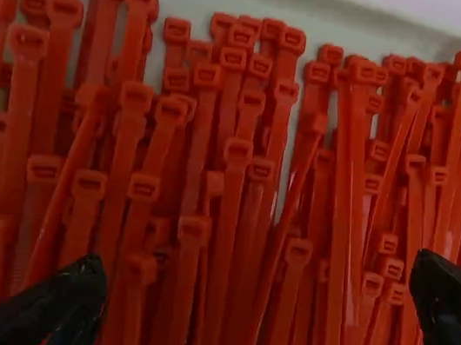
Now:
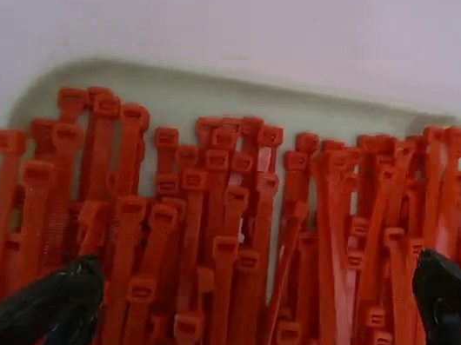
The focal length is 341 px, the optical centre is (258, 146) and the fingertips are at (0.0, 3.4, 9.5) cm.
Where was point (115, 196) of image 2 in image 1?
[117, 82]
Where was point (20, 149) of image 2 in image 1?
[8, 15]
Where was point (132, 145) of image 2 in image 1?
[139, 30]
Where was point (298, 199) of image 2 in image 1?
[318, 112]
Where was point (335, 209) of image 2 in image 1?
[356, 128]
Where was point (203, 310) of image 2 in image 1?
[210, 214]
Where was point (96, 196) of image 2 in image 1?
[96, 81]
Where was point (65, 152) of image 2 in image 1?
[61, 28]
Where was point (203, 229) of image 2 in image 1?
[214, 130]
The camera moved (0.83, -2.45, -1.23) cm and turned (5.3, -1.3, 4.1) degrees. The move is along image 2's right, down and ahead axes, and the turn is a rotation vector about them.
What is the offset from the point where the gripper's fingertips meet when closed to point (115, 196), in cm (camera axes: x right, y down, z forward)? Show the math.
Match in image 1: (117, 82)
Lens distortion: small
Without the rotation = (117, 82) rotated by (-5.3, 1.3, -4.1) degrees = (125, 124)
Shift in y = 124 - 196 = -72 px
Pixels from centre = 124 - 146 = -22 px
Depth = (focal length * move down - pixels from centre * move ahead) / shift = (341 * (-2.45) - (-22) * (-1.23)) / (-72) = (-835.45 - 27.06) / (-72) = -862.51 / (-72) = 12.0 cm
Right of the camera = (x - centre x) * depth / focal length = (115 - 258) * 12.0 / 341 = -5.0 cm
Down from the camera = (y - centre y) * depth / focal length = (196 - 146) * 12.0 / 341 = 1.8 cm
From the fingertips = (right, down, depth) - fingertips = (-5.0, 1.8, 12.0) - (0.0, 3.4, 9.5) = (-5.0, -1.6, 2.5) cm
Between the fingers? no
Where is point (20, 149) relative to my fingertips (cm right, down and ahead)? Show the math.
Match in image 1: (8, 15)
Lens distortion: small
Without the rotation = (8, 15) rotated by (-5.3, 1.3, -4.1) degrees = (19, 69)
Shift in y = 69 - 149 = -80 px
Pixels from centre = 69 - 146 = -77 px
Depth = (focal length * move down - pixels from centre * move ahead) / shift = (341 * (-2.45) - (-77) * (-1.23)) / (-80) = (-835.45 - 94.71) / (-80) = -930.16 / (-80) = 11.6 cm
Right of the camera = (x - centre x) * depth / focal length = (20 - 258) * 11.6 / 341 = -8.1 cm
Down from the camera = (y - centre y) * depth / focal length = (149 - 146) * 11.6 / 341 = 0.1 cm
From the fingertips = (right, down, depth) - fingertips = (-8.1, 0.1, 11.6) - (0.0, 3.4, 9.5) = (-8.1, -3.3, 2.1) cm
Between the fingers? no
